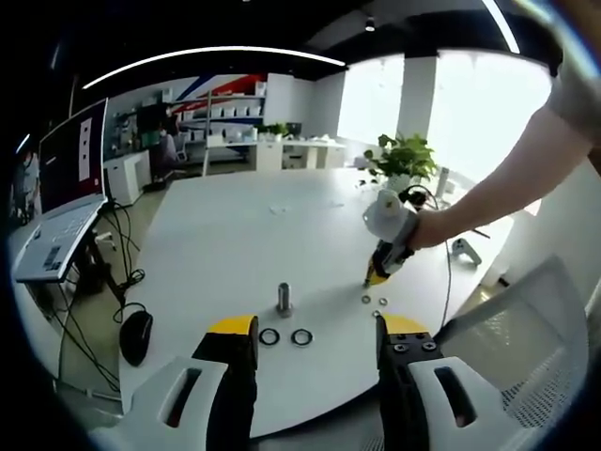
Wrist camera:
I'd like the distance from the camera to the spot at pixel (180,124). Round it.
Maybe 4.04 m.

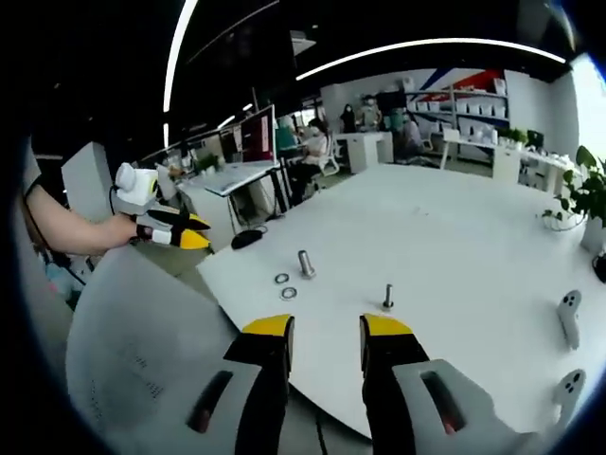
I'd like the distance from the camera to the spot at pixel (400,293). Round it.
Maybe 0.34 m.

